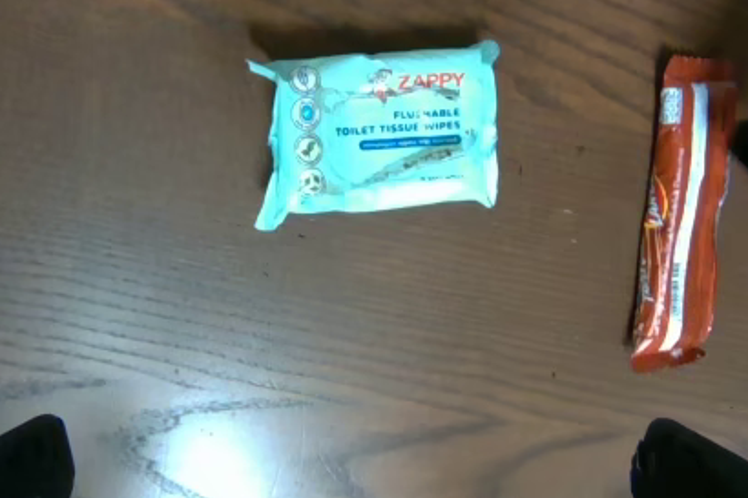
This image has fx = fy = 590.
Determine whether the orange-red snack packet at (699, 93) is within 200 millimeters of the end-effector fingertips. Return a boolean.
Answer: False
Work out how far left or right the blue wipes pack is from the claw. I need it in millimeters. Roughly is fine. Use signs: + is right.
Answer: 17
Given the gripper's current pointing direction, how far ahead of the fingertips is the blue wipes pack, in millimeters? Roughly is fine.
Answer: 197
